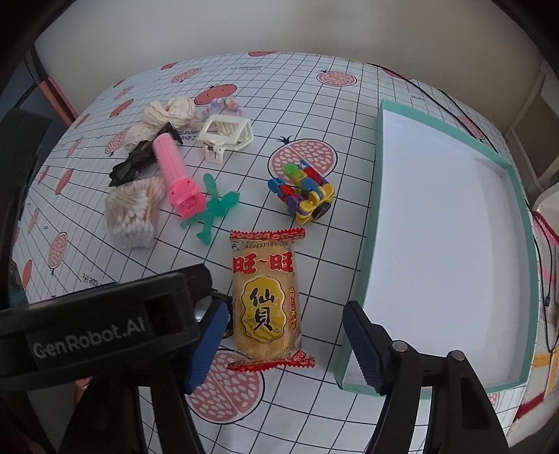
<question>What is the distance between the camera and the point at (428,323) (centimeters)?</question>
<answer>13.8 centimeters</answer>
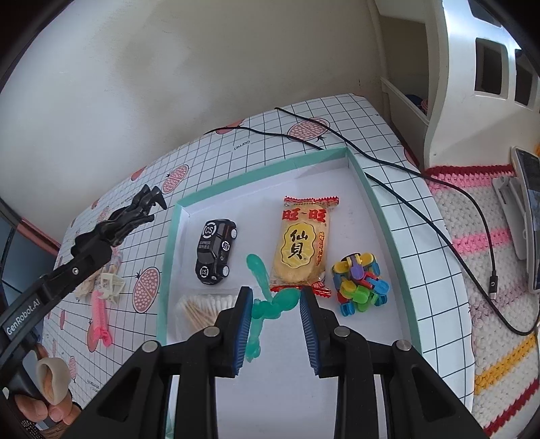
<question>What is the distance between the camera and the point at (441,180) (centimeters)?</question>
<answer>17.2 centimeters</answer>
